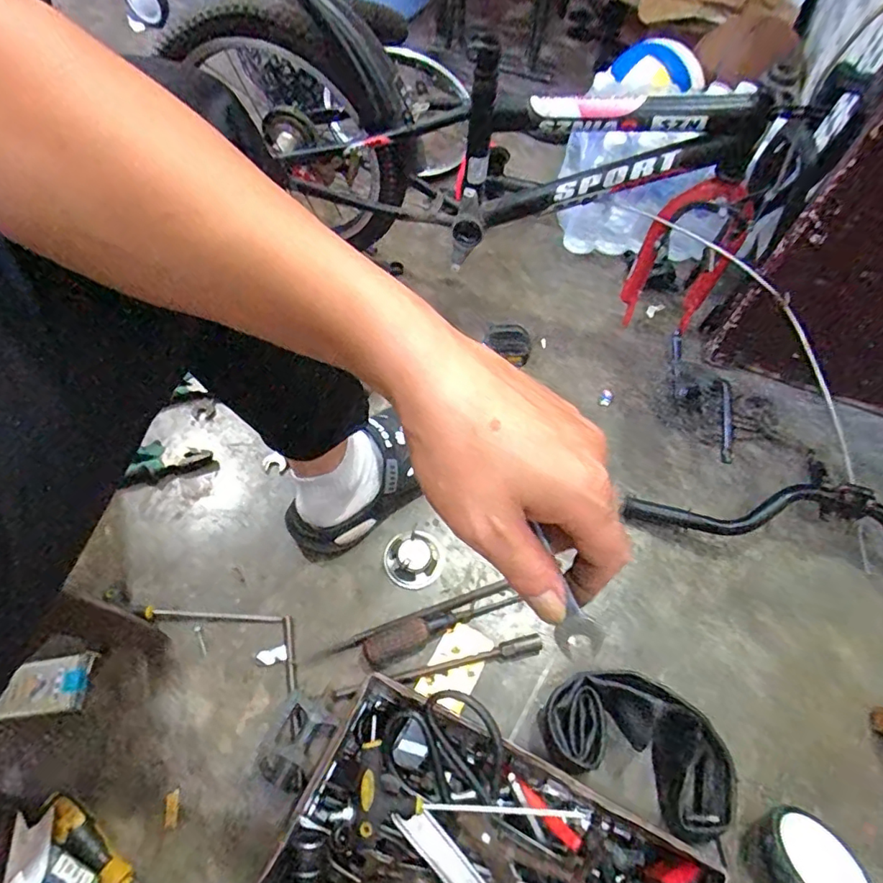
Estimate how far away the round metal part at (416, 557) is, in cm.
69.7
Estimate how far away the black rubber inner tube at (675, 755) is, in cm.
58.5
